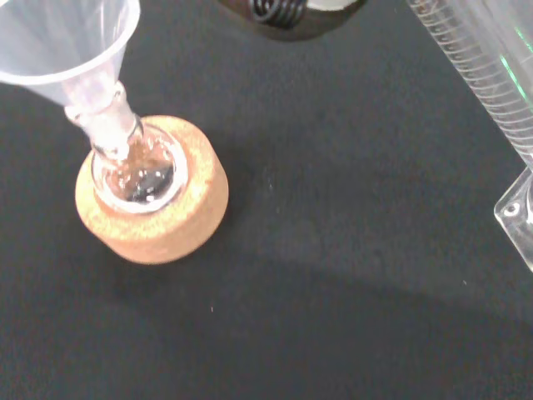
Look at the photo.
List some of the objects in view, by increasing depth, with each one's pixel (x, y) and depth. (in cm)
- clear plastic graduated cylinder: [70, 53]; 21.5 cm
- cork ring stand: [170, 233]; 26.0 cm

